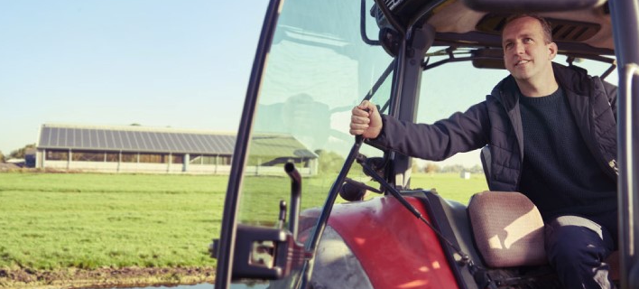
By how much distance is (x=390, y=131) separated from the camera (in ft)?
7.34

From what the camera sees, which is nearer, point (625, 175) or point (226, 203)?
point (226, 203)

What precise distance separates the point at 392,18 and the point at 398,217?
999mm

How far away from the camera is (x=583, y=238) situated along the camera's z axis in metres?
1.90

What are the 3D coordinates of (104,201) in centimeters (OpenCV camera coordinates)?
(-1100, 293, 3096)

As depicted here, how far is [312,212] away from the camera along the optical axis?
2.25m

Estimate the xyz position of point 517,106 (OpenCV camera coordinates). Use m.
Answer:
(0.73, -0.14, 2.39)

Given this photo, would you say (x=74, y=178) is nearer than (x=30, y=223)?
No

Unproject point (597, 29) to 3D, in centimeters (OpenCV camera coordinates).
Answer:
(121, -50, 284)

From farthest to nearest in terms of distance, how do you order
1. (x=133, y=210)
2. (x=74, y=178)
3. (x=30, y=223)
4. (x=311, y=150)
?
(x=74, y=178) > (x=133, y=210) > (x=30, y=223) > (x=311, y=150)

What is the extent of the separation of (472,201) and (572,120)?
575mm

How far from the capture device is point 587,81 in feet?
7.84

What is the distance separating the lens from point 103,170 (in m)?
60.8

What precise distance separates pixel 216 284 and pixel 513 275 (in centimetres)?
111

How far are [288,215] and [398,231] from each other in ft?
1.80

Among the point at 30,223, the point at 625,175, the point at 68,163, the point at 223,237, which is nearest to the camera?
the point at 223,237

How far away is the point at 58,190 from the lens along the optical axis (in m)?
37.1

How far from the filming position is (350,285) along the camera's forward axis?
6.28 feet

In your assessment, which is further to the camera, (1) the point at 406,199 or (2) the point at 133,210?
(2) the point at 133,210

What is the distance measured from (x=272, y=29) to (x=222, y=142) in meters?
69.5

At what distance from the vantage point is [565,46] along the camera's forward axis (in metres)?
3.19

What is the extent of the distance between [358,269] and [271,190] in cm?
43

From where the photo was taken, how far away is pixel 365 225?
2.13 metres
